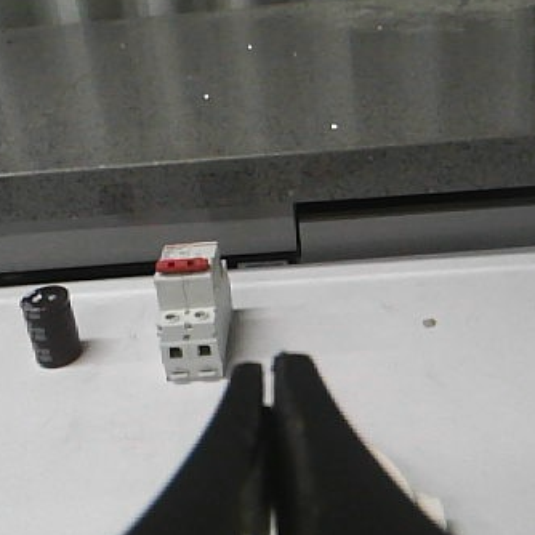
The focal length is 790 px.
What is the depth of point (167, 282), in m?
0.471
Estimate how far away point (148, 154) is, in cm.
57.9
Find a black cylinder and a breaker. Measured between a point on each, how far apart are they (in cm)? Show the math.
Black cylinder: pixel (44, 306), depth: about 49.7 cm
Breaker: pixel (194, 290), depth: about 47.4 cm
Offset in the image plane: about 9.7 cm
Depth offset = 49.7 - 47.4 = 2.3 cm
Straight-line distance = sqrt(offset in the image plane^2 + depth offset^2) = sqrt(9.7^2 + 2.3^2) = 10.0 cm
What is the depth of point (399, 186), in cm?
55.8
